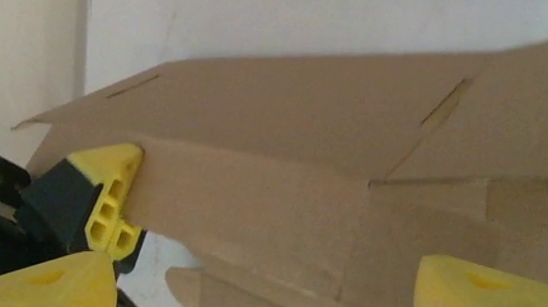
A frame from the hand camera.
1. Give me the side offset to the cardboard at <309, 174>, measured from the fingertips. Roughly is fine.
Right 2 cm
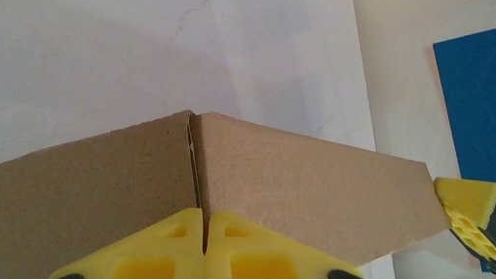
2. Give me the side offset to the box at <30, 214>, measured from the fingertips. Roughly is fine.
Left 7 cm
